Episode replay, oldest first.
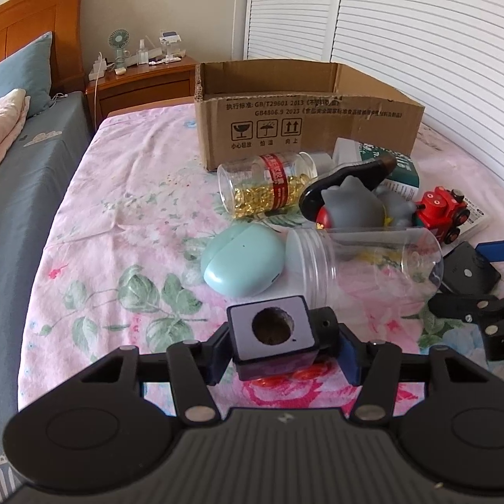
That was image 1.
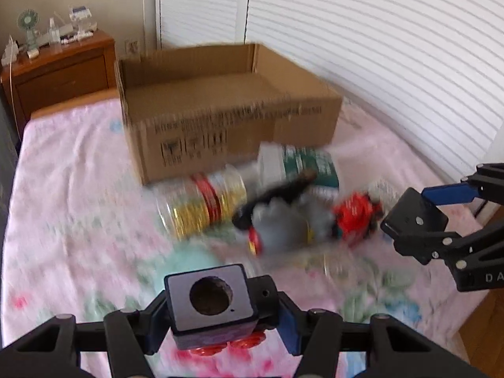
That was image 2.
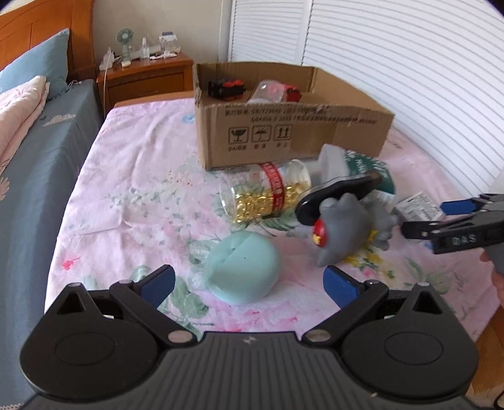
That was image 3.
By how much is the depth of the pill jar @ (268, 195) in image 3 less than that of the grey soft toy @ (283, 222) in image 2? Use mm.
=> 36
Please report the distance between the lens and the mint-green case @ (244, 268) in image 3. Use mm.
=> 153
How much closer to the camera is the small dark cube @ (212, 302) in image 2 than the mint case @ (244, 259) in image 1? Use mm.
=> 53
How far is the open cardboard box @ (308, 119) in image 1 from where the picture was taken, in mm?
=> 255
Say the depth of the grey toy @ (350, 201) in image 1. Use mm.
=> 183
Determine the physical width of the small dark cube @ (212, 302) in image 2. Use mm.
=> 33
